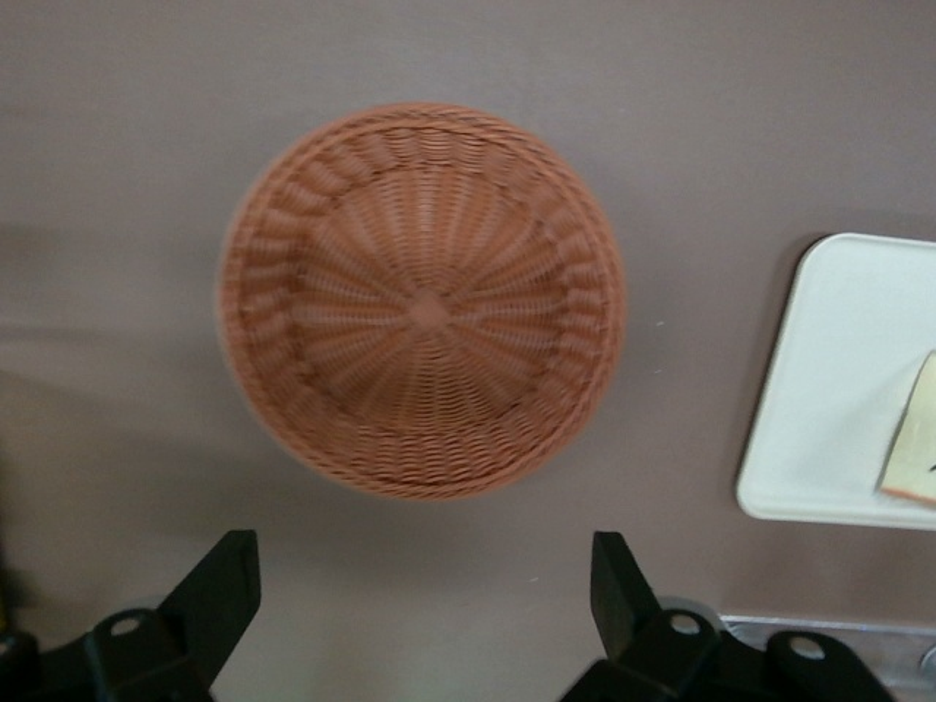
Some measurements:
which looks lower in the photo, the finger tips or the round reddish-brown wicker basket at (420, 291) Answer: In the photo, the finger tips appear lower than the round reddish-brown wicker basket at (420, 291).
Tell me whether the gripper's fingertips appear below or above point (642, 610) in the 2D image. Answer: In the 2D image, the gripper's fingertips are above point (642, 610).
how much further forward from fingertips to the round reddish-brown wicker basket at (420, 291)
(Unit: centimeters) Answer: 29.4 centimeters forward.
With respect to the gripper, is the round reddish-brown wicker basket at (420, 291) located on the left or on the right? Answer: The answer is left.
